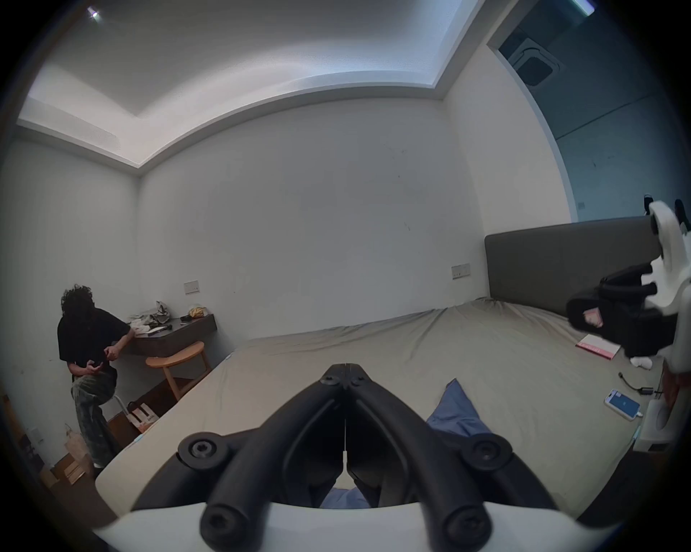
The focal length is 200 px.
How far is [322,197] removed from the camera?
1.383m

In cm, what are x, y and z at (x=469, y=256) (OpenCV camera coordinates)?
(97.2, -16.2, 142.3)

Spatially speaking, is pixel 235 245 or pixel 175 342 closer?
pixel 175 342

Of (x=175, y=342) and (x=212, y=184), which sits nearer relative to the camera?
(x=175, y=342)

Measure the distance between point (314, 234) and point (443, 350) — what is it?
1.091 meters

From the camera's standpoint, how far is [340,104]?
1.319m

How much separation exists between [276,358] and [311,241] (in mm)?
807

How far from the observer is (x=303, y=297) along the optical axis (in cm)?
143.6

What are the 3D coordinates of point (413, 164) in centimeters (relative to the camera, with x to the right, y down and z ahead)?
(51.9, -86.8, 136.8)

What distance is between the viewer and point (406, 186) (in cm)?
138.2

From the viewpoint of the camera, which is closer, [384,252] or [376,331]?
[376,331]

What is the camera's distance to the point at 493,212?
1.243 meters

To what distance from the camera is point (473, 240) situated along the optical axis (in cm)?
141.3

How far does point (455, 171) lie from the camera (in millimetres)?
1371

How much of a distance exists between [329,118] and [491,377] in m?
1.937

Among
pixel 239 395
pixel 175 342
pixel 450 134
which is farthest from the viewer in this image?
pixel 450 134

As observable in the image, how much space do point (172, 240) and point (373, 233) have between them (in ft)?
5.741

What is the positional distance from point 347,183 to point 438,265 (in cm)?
89.9

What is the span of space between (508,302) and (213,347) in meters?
2.390

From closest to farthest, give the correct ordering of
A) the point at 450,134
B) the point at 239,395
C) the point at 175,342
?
the point at 239,395 → the point at 175,342 → the point at 450,134

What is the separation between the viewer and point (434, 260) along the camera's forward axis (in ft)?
4.677

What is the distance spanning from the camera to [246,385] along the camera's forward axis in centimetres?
79.0

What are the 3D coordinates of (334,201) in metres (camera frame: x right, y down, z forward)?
(-0.083, -0.537, 1.387)
